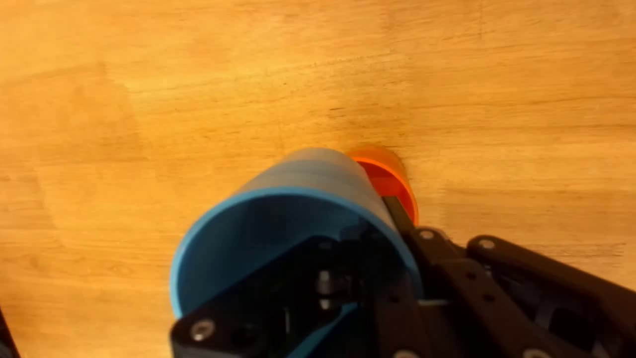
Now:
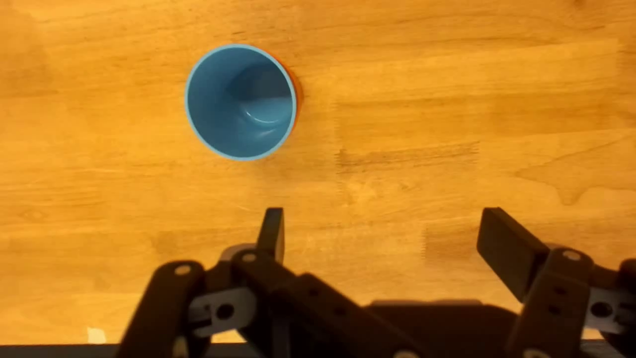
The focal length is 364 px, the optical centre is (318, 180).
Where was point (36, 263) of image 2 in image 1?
[123, 313]
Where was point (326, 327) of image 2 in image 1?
on the gripper
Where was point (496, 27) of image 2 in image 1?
out of view
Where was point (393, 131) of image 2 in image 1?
[512, 223]
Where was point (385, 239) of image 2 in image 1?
hidden
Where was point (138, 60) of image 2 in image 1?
[228, 132]
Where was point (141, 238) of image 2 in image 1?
hidden
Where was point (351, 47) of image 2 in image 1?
[468, 129]
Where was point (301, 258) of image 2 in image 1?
hidden
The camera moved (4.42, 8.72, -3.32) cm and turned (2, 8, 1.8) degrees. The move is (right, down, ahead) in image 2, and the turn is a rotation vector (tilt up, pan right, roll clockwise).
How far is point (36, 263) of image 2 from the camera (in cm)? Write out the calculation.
Same point in image 1: (123, 313)
Lens distortion: small
With the camera's turn undone = (123, 313) rotated by (-2, -8, -1.8) degrees = (53, 348)
Disparity in y = 348 - 263 = 85 px
Pixels from centre = 348 - 180 = 168 px
Depth = (focal length * move down - pixels from centre * move ahead) / disparity = (364 * 8.72 - 168 * (-3.32)) / 85 = (3174.08 - (-557.76)) / 85 = 3731.84 / 85 = 43.9 cm
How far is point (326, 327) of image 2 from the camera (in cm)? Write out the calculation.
Same point in image 1: it moves with the camera, so can't triangulate
Depth by eye ~ 7.9 cm
